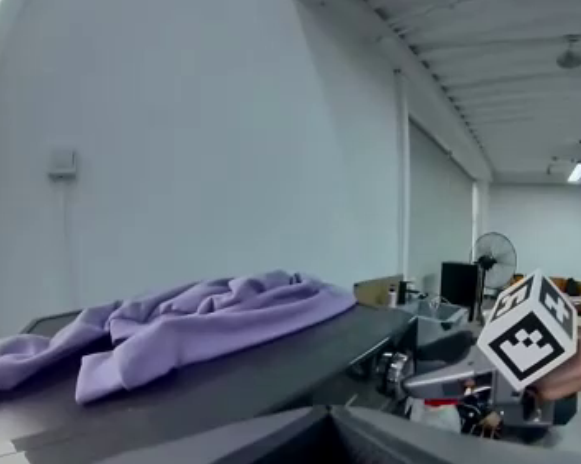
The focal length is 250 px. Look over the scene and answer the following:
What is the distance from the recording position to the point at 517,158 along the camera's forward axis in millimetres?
3256

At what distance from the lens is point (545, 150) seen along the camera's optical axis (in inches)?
105.85

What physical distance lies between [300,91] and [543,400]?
1.372 metres

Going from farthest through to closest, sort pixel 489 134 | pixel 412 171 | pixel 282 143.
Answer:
pixel 489 134 > pixel 412 171 > pixel 282 143

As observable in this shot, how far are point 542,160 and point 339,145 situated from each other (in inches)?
170.87

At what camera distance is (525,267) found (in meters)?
3.544

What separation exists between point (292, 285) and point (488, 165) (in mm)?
5044

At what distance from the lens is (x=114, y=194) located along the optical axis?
721 mm

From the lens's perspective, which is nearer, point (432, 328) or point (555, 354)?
point (555, 354)

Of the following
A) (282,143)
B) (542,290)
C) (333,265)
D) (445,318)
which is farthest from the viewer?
(445,318)

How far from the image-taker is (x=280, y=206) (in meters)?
1.109

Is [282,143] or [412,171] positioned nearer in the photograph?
[282,143]

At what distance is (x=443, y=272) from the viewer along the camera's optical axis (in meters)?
2.291

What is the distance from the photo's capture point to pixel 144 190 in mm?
777

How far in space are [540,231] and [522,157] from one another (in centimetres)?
157.5

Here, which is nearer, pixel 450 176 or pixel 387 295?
pixel 387 295

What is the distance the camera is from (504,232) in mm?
3906

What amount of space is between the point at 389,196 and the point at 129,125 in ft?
5.033

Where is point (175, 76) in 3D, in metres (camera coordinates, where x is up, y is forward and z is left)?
(0.562, 0.832, 0.414)

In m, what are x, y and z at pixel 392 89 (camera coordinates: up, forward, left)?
(1.129, 1.755, -0.735)

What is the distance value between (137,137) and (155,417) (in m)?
0.855

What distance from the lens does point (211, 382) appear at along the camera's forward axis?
0.202 meters

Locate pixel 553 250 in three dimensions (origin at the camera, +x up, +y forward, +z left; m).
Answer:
(-0.072, 3.201, -4.946)
